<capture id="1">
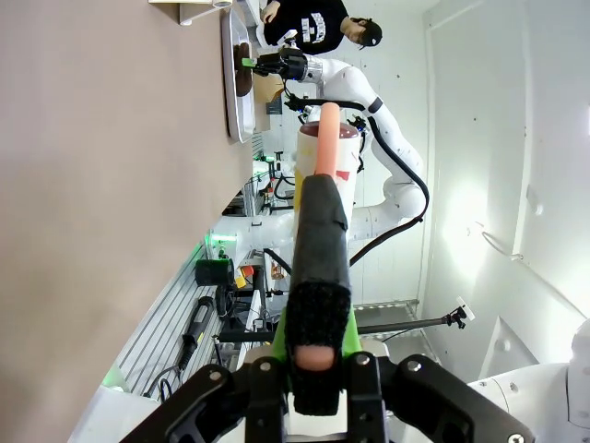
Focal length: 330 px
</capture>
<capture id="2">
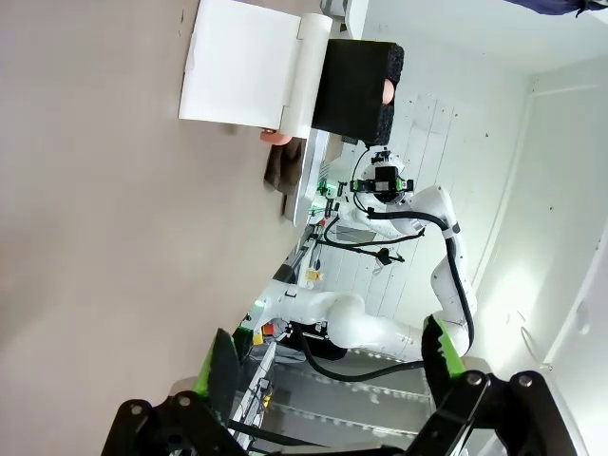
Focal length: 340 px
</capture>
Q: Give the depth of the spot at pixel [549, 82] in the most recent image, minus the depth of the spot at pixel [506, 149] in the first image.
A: 53.7 centimeters
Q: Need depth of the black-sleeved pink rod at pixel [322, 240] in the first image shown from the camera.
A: around 10.7 centimeters
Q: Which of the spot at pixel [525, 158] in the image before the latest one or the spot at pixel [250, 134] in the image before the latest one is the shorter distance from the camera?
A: the spot at pixel [250, 134] in the image before the latest one
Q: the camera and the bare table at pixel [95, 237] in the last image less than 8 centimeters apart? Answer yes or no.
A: no
